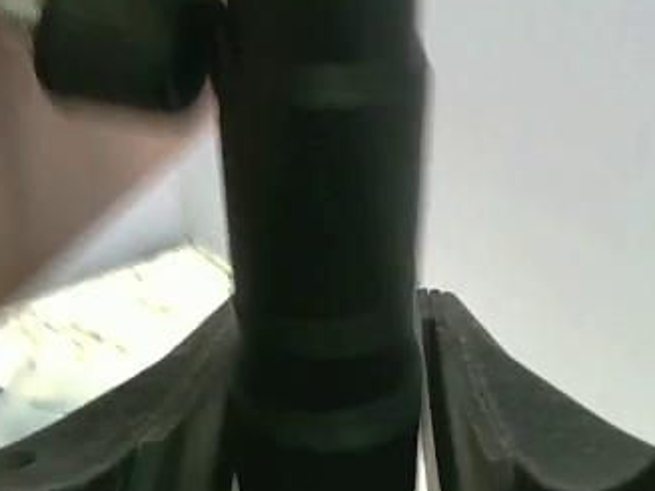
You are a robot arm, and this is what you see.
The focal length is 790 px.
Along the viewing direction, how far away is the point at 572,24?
Approx. 509 mm
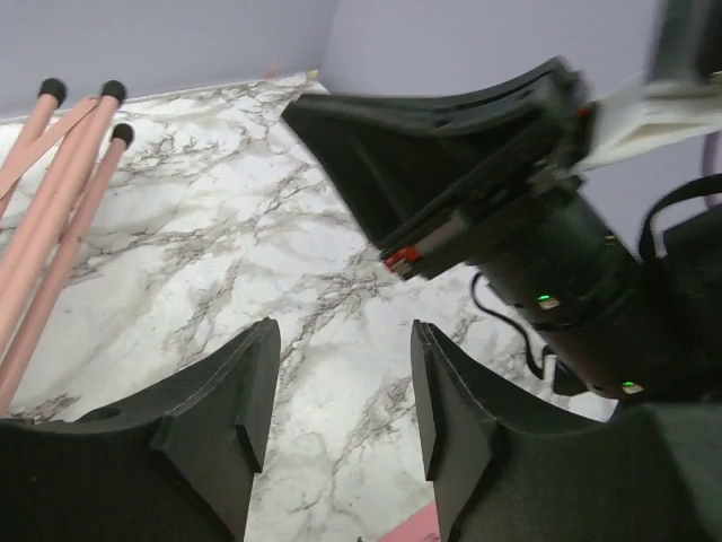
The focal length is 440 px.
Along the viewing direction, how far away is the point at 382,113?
Approx. 193 mm
